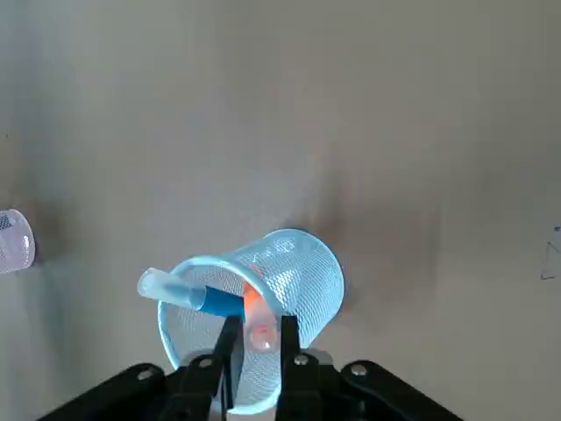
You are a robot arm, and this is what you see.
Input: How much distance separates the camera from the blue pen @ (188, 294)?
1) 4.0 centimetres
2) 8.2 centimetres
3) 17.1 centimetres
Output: 3
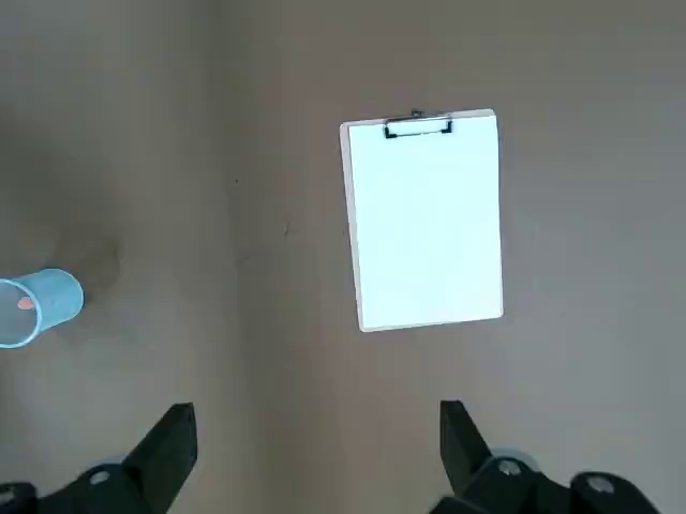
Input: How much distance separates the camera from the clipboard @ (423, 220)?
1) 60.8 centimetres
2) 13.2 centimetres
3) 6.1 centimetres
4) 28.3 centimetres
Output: 1
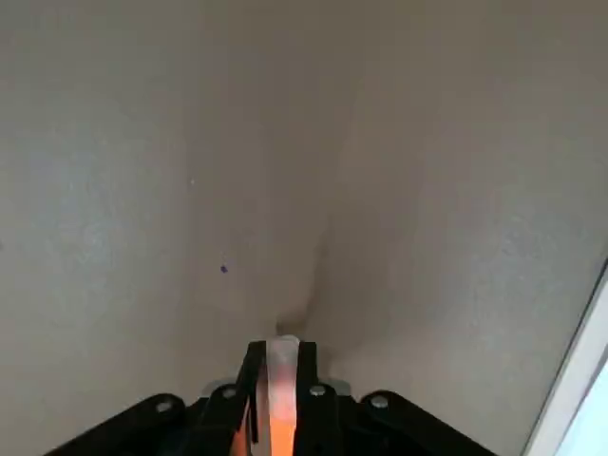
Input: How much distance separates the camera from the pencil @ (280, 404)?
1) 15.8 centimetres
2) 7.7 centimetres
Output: 1
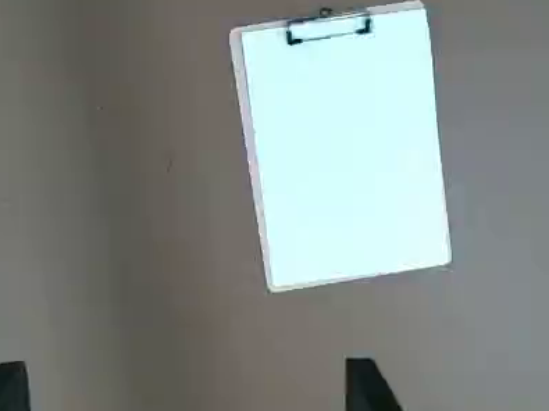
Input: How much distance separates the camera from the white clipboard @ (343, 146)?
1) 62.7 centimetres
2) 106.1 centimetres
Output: 1
